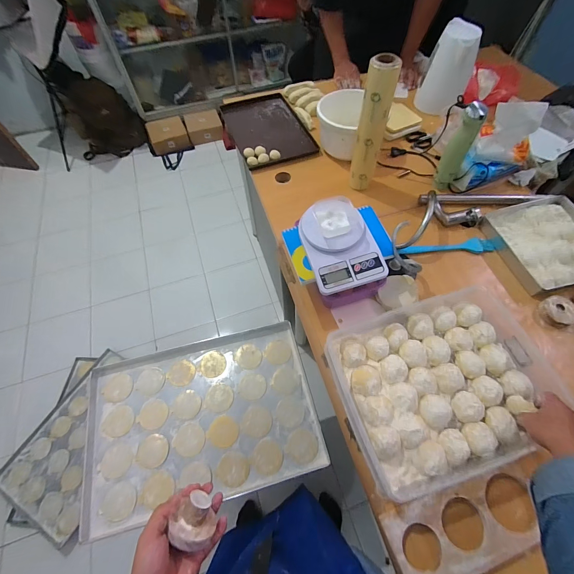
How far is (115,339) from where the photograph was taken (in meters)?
1.443

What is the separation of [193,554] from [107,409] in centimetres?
59.8

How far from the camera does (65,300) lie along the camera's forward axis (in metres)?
1.551

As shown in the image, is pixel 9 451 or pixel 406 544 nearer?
pixel 406 544

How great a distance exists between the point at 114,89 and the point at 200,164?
2.597 feet

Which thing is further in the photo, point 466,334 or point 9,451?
point 9,451

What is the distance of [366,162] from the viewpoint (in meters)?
0.769

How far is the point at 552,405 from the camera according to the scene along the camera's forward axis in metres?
0.463

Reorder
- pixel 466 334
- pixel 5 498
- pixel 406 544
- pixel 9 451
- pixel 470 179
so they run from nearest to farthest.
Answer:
1. pixel 406 544
2. pixel 466 334
3. pixel 470 179
4. pixel 5 498
5. pixel 9 451

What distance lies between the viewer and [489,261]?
71.1cm

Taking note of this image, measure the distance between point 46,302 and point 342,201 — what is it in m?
1.720

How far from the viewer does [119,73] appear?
1.919 metres

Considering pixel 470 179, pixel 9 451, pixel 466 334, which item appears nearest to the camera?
pixel 466 334

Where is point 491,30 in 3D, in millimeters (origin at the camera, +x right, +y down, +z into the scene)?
(1295, -1620, 1832)

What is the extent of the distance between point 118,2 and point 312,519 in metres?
2.832

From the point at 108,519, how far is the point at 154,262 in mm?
1232

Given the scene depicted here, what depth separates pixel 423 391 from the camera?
539 mm

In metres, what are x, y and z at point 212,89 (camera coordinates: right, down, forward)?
(-0.573, -1.527, 2.237)

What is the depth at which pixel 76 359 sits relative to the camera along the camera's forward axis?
135.0cm

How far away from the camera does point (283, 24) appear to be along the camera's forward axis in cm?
211.1

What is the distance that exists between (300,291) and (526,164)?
756mm

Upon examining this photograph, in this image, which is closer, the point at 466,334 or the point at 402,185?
the point at 466,334

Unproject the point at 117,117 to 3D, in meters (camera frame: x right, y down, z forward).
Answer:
(-1.267, -1.264, 2.164)
